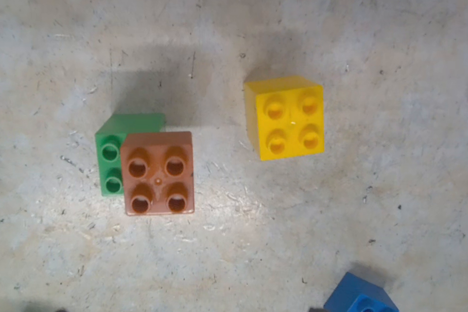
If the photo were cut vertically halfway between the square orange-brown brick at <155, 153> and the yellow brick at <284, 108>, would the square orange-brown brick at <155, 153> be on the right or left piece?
left
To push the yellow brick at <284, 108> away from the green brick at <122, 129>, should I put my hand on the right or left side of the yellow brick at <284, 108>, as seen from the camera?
left
